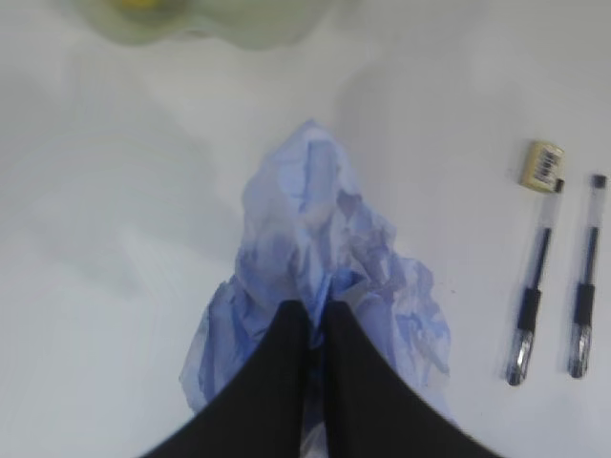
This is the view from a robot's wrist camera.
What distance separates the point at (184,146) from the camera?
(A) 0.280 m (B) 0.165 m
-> (A) 0.280 m
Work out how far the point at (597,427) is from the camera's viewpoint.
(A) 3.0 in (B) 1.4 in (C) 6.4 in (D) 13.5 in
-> (D) 13.5 in
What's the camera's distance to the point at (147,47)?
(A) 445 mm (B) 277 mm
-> (B) 277 mm
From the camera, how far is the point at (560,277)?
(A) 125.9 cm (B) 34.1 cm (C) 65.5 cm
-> (B) 34.1 cm
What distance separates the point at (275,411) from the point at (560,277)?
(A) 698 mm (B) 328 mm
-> (B) 328 mm
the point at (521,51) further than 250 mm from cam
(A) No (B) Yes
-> (B) Yes
